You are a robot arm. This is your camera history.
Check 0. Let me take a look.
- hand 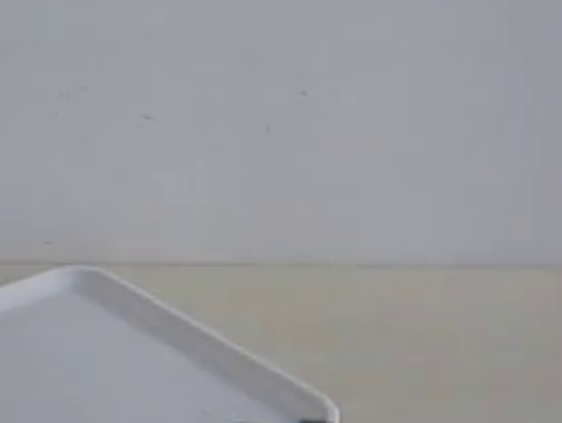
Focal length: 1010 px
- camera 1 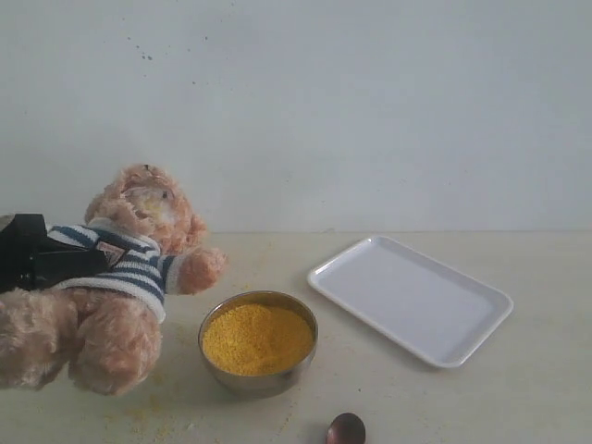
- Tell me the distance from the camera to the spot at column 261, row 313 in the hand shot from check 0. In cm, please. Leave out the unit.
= 64.7
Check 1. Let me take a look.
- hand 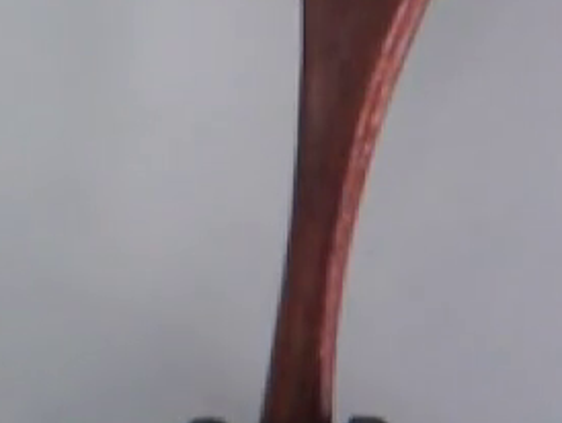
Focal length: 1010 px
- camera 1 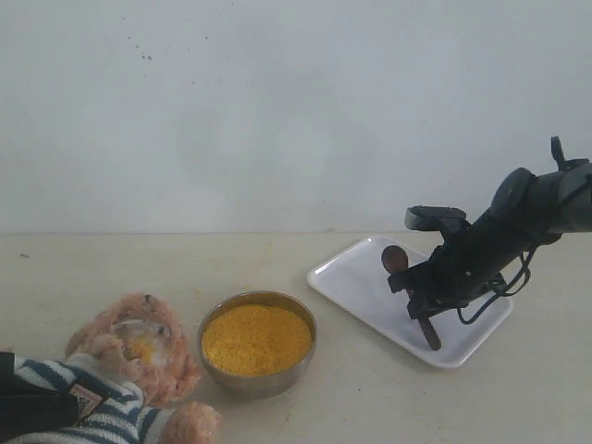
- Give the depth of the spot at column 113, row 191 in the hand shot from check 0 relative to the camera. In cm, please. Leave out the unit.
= 68.8
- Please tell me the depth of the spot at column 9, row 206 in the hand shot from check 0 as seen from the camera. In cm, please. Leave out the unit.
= 69.4
